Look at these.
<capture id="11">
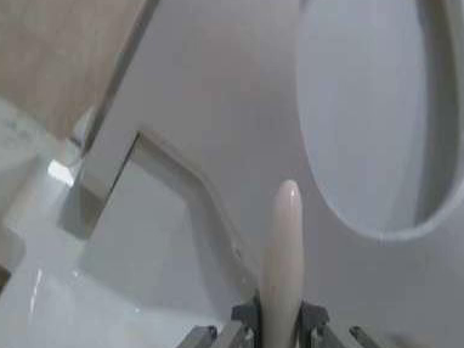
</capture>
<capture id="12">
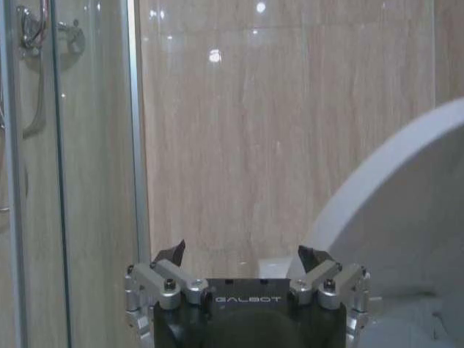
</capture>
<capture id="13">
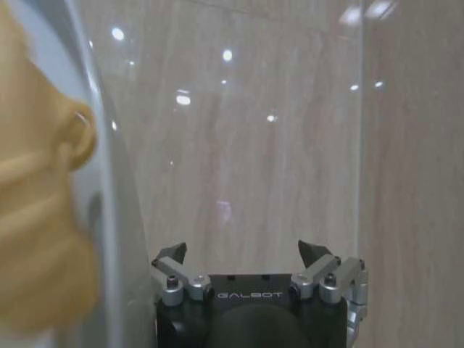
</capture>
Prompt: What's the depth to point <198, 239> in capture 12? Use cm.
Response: 86.4 centimeters

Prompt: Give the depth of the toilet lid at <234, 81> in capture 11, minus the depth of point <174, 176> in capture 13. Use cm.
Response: -20.9 centimeters

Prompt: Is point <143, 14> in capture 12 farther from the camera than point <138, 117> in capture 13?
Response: Yes

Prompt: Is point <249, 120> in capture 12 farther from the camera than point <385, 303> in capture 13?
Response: Yes

